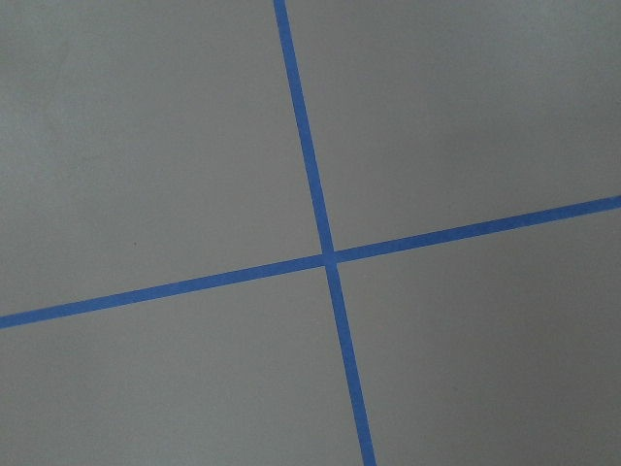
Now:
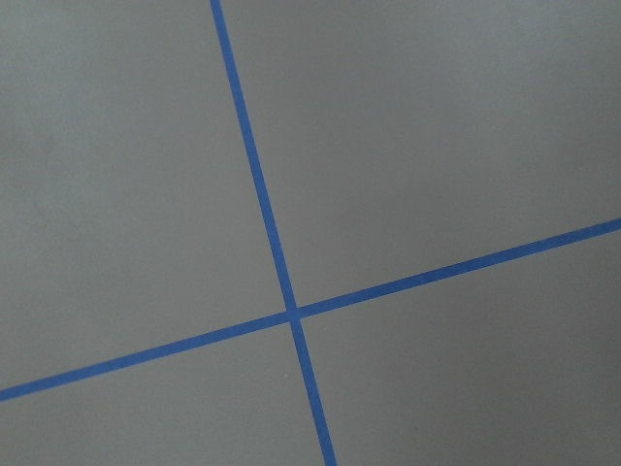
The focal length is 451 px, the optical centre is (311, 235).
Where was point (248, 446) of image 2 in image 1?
[272, 395]
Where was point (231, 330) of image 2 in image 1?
[260, 270]
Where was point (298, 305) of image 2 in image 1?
[336, 249]
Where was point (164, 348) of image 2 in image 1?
[185, 284]
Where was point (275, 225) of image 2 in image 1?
[315, 158]
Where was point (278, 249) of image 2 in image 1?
[318, 184]
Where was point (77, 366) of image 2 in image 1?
[88, 297]
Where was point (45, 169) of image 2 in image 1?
[58, 76]
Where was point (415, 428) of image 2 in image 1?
[455, 389]
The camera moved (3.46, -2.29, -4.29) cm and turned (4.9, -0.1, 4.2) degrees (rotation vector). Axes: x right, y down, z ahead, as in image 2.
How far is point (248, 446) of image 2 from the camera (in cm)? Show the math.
Match in image 1: (272, 395)
Lens distortion: small
Corrected for the turn = (272, 395) rotated by (-4.9, 0.1, -4.2) degrees = (285, 442)
Disparity in x = 285 - 248 = 37 px
Pixels from centre = 285 - 311 = -26 px
Depth = (focal length * move right - pixels from centre * move ahead) / disparity = (451 * 3.46 - (-26) * (-4.29)) / 37 = (1560.46 - 111.54) / 37 = 1448.92 / 37 = 39.2 cm
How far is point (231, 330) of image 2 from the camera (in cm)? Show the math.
Match in image 1: (260, 270)
Lens distortion: small
Corrected for the turn = (260, 270) rotated by (-4.9, 0.1, -4.2) degrees = (264, 313)
Disparity in x = 264 - 231 = 33 px
Pixels from centre = 264 - 311 = -47 px
Depth = (focal length * move right - pixels from centre * move ahead) / disparity = (451 * 3.46 - (-47) * (-4.29)) / 33 = (1560.46 - 201.63) / 33 = 1358.83 / 33 = 41.2 cm
